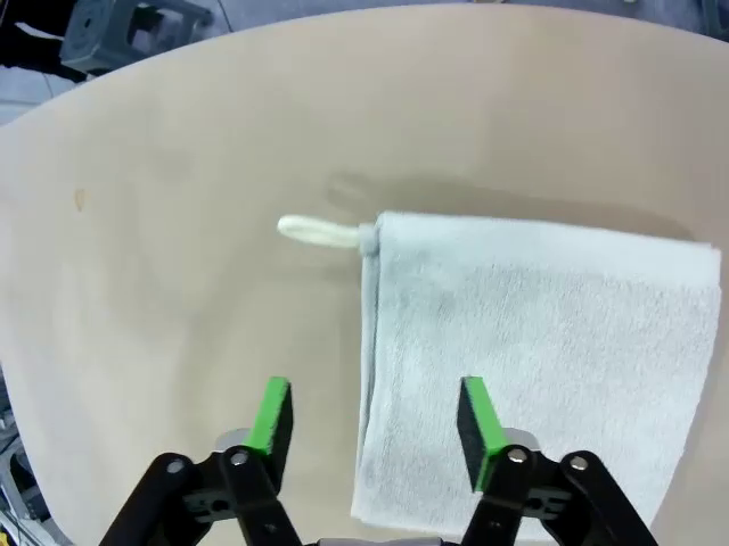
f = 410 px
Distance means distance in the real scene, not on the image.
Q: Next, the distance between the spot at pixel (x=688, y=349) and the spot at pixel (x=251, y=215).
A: 249 millimetres
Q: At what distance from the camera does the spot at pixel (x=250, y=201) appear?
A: 229 millimetres
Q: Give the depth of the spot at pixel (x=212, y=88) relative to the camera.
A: 225 millimetres
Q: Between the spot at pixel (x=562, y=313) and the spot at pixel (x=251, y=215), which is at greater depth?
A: the spot at pixel (x=251, y=215)
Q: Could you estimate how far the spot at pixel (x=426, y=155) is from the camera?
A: 196 millimetres
